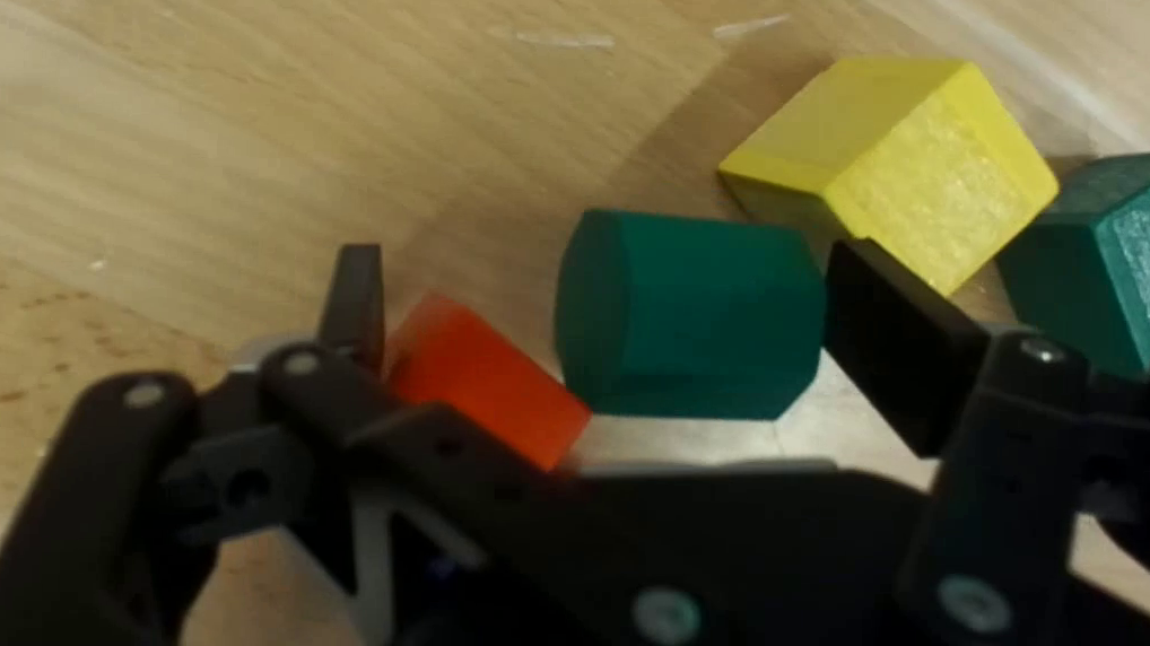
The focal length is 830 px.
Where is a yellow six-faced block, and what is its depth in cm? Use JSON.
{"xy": [882, 160], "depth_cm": 15.2}
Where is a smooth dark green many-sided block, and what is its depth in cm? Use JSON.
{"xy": [691, 314], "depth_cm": 14.0}
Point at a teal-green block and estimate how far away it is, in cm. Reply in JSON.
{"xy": [1130, 251], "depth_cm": 17.3}
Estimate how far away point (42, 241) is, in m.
0.155
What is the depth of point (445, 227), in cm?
17.0
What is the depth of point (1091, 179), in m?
0.193
